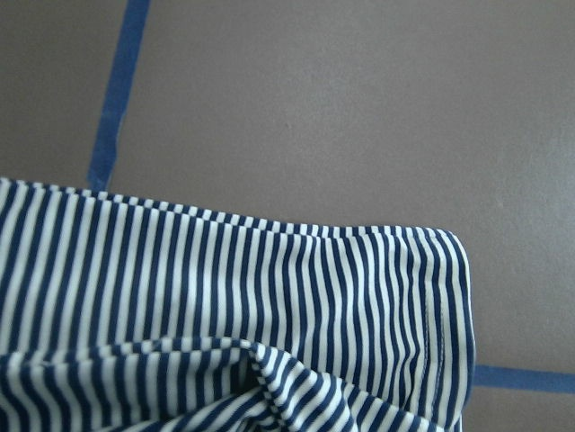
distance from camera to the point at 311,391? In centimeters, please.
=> 16.4 centimeters
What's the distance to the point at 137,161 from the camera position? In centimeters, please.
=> 18.2 centimeters
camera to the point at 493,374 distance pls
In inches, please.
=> 8.1 inches
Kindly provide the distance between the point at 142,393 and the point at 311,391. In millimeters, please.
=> 64 millimeters
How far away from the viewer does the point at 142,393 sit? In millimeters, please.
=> 152 millimeters
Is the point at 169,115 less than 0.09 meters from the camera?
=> no
